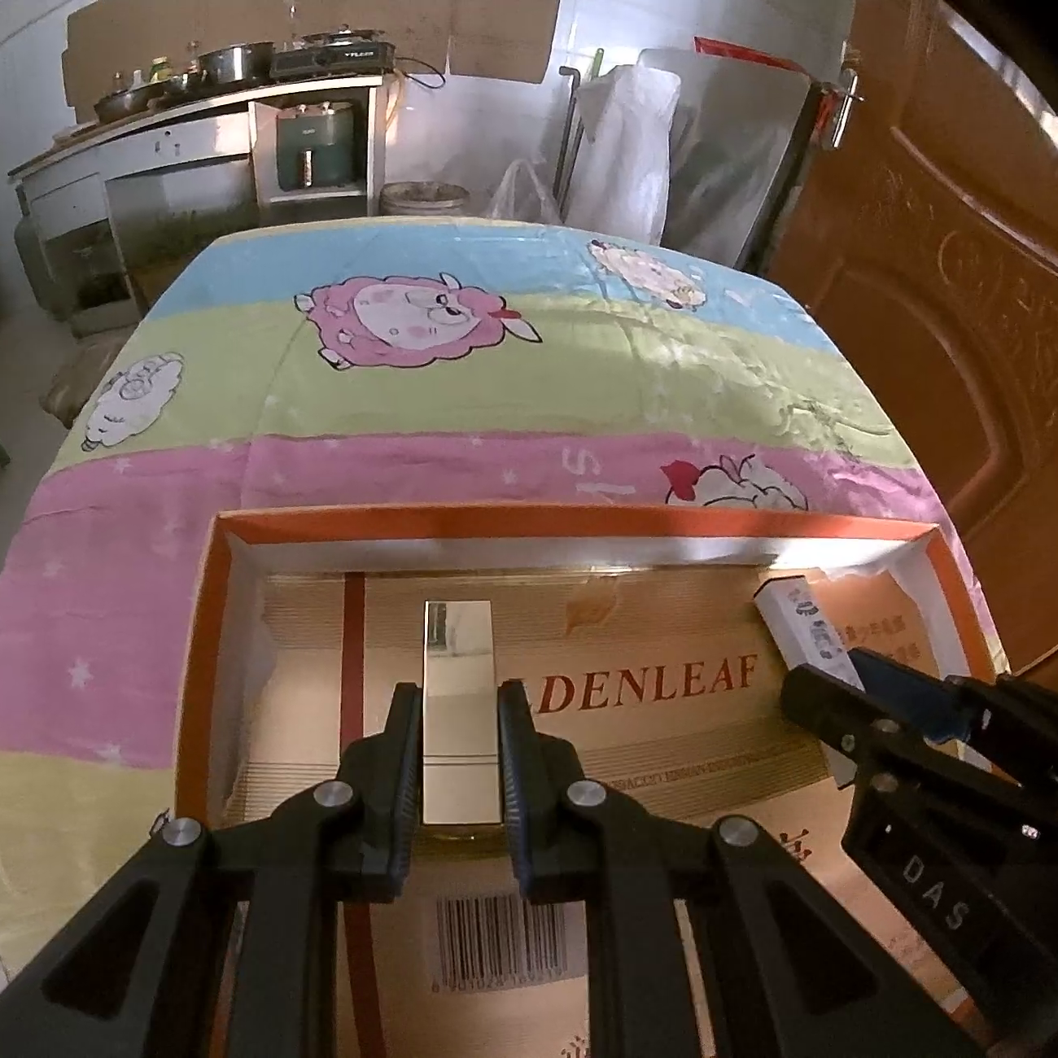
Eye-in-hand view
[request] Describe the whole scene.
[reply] Black gripper jaws hold a shiny gold block over a shallow open cardboard box, while another black gripper reaches in from the right. The box sits on a colourful striped cloth with cartoon animals. Behind it are a counter with cooking pots and a brown door.
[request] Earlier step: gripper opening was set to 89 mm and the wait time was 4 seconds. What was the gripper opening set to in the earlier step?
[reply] 89 mm
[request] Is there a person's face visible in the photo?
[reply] No
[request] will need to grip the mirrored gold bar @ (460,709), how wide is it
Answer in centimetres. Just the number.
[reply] 1.6
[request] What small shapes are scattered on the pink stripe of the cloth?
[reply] White stars
